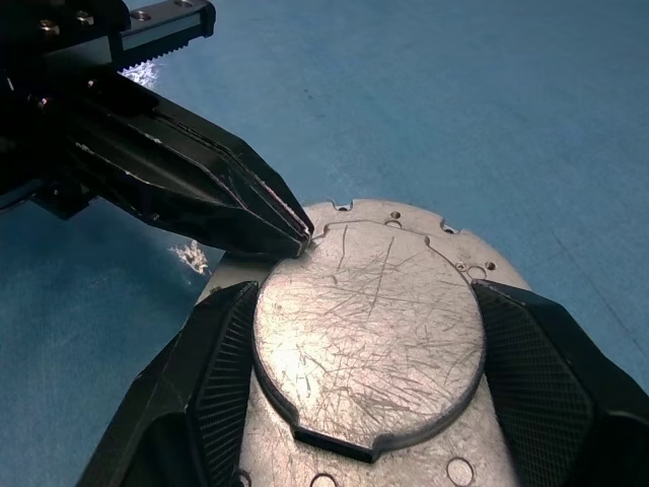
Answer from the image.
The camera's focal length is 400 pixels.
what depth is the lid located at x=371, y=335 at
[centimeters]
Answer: 8.9
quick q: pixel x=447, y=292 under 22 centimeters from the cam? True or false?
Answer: True.
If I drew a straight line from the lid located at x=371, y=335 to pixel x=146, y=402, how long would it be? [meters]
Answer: 0.048
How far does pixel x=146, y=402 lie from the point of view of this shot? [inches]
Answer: 2.4
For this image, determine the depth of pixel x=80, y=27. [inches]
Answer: 3.7
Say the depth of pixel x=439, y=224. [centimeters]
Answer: 12.2
